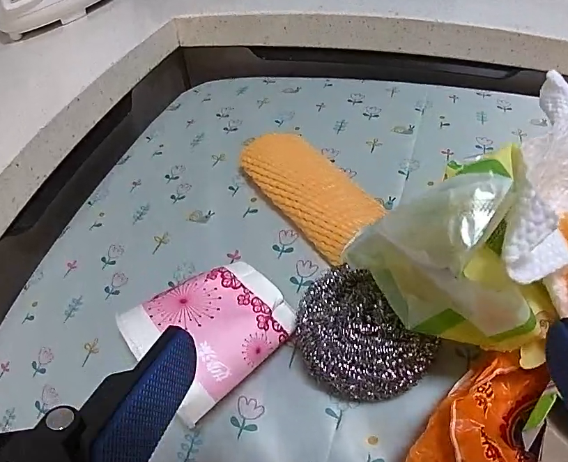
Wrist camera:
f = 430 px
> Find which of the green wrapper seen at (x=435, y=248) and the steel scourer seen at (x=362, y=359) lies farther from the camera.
the steel scourer
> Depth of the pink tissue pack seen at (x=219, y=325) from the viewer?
0.214 metres
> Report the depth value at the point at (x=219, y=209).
0.324 metres
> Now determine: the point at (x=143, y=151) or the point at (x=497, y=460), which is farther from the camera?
the point at (x=143, y=151)
